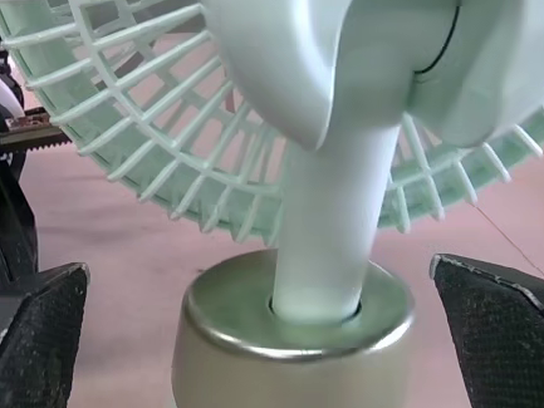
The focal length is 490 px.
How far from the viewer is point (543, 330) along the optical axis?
7.1cm

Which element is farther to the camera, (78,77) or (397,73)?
(78,77)

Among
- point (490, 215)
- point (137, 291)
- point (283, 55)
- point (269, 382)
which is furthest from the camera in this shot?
point (490, 215)

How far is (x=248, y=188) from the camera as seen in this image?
110 millimetres

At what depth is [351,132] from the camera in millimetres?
78

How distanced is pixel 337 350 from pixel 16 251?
119mm

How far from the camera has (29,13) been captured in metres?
0.088

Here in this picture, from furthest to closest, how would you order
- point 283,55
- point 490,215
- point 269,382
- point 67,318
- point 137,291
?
1. point 490,215
2. point 137,291
3. point 269,382
4. point 67,318
5. point 283,55

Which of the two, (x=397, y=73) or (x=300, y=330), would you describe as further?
(x=300, y=330)

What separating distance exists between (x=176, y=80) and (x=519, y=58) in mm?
60

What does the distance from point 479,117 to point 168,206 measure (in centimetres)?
6.5

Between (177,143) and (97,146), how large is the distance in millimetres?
16

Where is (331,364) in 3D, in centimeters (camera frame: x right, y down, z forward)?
(1.2, 3.3, 10.2)

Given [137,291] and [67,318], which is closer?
[67,318]

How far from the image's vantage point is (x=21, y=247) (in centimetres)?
16.3

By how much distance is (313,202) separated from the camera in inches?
3.65

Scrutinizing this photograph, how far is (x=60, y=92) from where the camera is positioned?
0.307 feet

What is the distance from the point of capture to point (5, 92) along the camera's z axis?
0.654 feet

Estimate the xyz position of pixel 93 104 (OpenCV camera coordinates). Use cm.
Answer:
(-3.5, -1.9, 9.4)

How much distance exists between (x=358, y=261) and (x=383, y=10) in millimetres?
53

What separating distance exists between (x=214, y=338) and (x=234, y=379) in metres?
0.010

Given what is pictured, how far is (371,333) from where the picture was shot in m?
0.108

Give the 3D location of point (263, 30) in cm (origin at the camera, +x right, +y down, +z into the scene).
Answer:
(-0.1, -2.1, 6.1)
